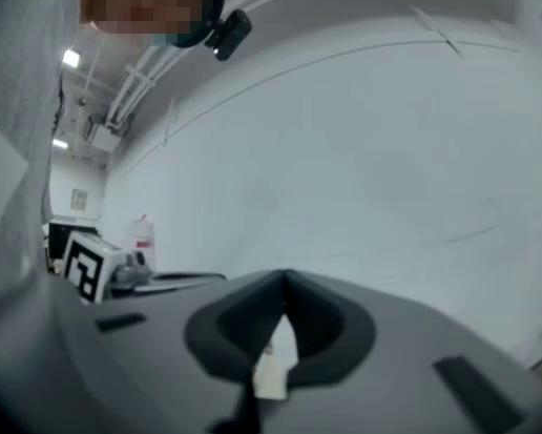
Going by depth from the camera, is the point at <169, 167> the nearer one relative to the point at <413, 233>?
No.

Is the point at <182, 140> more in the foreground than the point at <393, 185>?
No.

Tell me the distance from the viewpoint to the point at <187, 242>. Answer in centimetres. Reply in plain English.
Maybe 105.4 cm.

